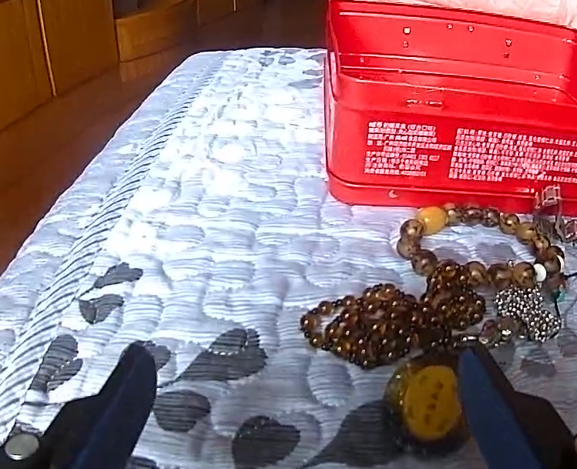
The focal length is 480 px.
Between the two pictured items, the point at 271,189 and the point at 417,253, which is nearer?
the point at 417,253

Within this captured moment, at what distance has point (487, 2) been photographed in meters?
0.856

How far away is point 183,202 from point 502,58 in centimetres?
33.2

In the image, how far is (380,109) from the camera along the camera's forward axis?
0.688 feet

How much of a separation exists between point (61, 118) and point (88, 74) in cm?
22.3

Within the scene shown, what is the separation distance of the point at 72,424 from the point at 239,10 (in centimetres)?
285.1

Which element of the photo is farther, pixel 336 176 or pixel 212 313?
pixel 336 176

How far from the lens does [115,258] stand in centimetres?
21.0

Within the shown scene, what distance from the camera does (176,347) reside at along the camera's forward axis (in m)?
0.172

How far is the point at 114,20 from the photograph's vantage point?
1656mm

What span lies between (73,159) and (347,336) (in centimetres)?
137.4

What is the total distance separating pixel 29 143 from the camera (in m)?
1.413

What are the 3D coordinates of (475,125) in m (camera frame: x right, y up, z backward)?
(0.089, 0.052, -0.209)

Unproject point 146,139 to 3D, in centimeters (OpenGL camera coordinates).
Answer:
(-9.4, 6.3, -30.1)

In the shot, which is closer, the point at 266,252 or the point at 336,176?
the point at 266,252

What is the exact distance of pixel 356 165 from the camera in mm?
231

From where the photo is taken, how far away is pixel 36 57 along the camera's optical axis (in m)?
1.362

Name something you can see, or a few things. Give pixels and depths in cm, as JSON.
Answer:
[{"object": "wooden sideboard", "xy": [59, 12], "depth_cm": 138.5}, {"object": "quilted table", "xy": [189, 219], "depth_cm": 23.4}, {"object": "red tin box", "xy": [505, 126], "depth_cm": 20.8}, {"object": "yellow pendant", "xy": [425, 397], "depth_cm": 14.7}]
